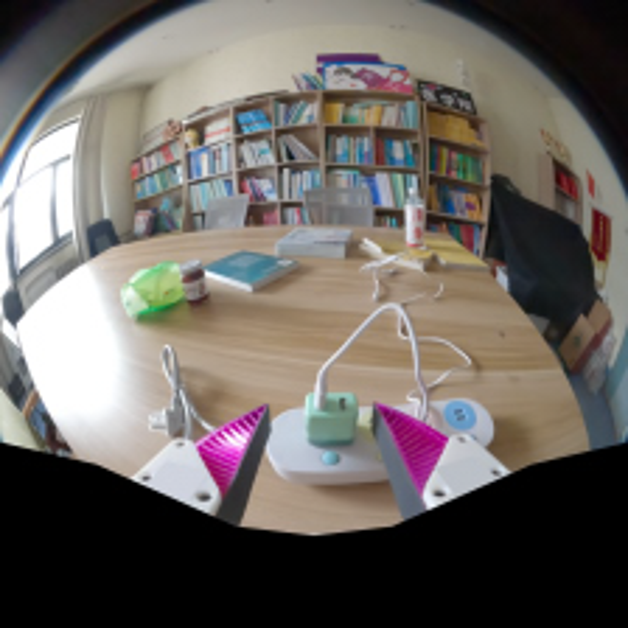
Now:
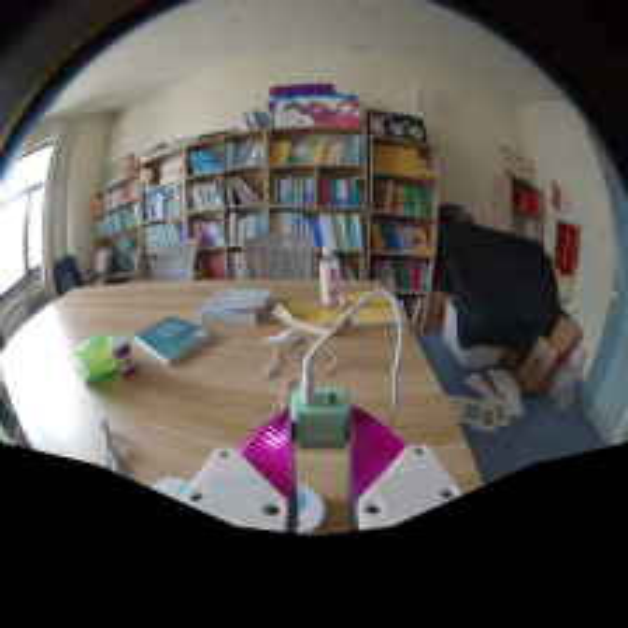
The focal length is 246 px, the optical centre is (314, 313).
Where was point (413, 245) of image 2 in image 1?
[467, 210]
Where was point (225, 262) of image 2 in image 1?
[278, 216]
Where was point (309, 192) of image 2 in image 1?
[366, 150]
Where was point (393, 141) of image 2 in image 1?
[445, 110]
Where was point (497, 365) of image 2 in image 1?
[543, 336]
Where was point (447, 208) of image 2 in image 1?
[498, 179]
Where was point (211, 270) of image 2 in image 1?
[263, 226]
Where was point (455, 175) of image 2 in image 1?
[503, 148]
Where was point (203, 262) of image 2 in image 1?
[254, 217]
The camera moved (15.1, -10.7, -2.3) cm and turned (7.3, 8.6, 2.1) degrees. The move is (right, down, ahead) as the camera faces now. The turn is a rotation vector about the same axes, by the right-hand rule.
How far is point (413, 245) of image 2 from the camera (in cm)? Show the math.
Same point in image 1: (467, 210)
Lens distortion: too large to triangulate
Estimated depth: about 198.7 cm
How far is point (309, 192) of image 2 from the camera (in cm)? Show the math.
Same point in image 1: (366, 150)
Lens distortion: too large to triangulate
Estimated depth: about 185.9 cm
